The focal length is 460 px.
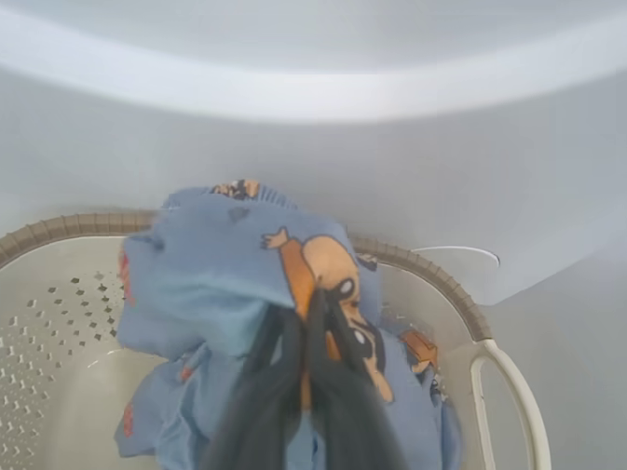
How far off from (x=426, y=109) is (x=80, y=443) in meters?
0.301

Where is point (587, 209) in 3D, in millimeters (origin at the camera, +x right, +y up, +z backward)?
(169, 15, -277)

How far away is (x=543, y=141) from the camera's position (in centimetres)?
21.6

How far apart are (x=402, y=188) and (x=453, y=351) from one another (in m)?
0.114

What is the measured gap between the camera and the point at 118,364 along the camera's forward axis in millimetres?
324

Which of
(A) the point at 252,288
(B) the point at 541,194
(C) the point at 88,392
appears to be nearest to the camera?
(A) the point at 252,288

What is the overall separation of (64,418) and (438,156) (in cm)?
29.1

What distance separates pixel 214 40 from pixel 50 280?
16.9 cm

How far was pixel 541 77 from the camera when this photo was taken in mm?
185

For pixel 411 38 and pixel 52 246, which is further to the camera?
pixel 52 246

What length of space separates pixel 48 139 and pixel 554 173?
0.814 ft

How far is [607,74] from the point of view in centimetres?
18.1

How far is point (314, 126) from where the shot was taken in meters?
0.203

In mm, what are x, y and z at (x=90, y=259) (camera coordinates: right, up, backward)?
(-128, -14, -264)

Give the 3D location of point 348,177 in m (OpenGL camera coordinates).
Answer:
(0.019, 0.029, -0.237)

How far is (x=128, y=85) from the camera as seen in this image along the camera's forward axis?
18.4 cm

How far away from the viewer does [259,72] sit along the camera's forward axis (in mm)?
193

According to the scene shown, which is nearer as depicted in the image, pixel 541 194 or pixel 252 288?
pixel 252 288

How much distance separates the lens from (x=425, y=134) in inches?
8.25

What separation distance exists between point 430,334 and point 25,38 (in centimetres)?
26.3

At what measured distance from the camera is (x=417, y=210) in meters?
0.270

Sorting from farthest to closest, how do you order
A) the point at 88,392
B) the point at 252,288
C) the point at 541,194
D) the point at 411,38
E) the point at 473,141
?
the point at 88,392, the point at 541,194, the point at 473,141, the point at 411,38, the point at 252,288

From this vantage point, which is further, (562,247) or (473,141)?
(562,247)
